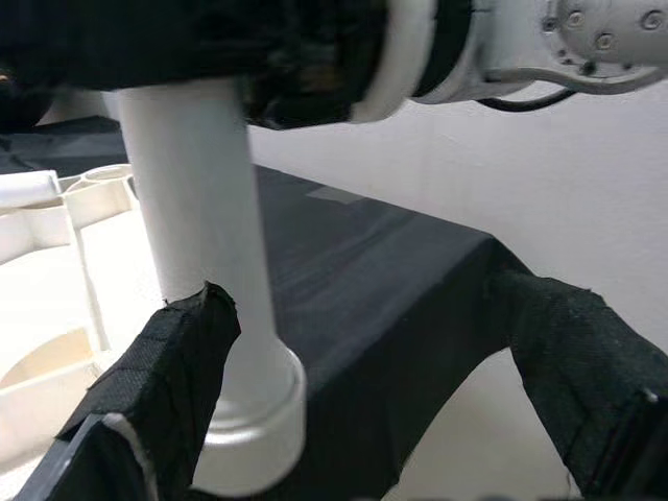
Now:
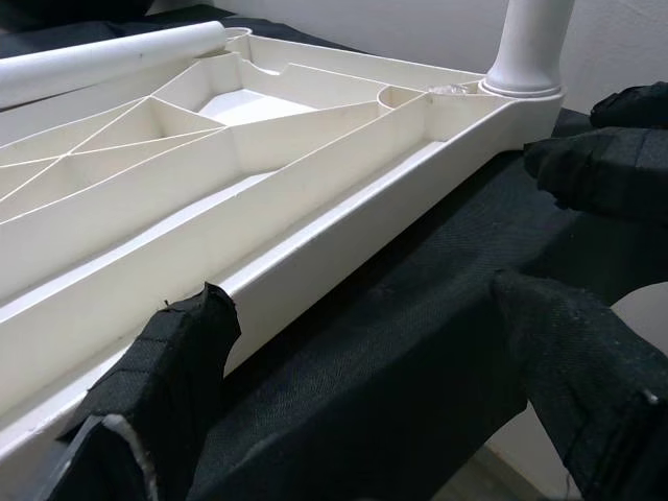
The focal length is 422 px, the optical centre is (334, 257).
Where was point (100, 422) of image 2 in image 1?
on the gripper
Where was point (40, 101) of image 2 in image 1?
out of view
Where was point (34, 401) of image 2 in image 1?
out of view
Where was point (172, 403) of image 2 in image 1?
on the gripper
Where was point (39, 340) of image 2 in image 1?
out of view
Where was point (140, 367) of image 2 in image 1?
on the gripper
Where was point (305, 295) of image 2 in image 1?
hidden
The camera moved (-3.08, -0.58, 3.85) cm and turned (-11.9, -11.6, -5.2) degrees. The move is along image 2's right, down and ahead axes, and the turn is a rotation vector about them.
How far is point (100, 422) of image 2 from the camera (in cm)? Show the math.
Match in image 1: it moves with the camera, so can't triangulate
Estimated depth ~ 5.8 cm
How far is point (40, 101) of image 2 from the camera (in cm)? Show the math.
Match in image 1: out of view, so can't triangulate
Estimated depth ~ 29.5 cm
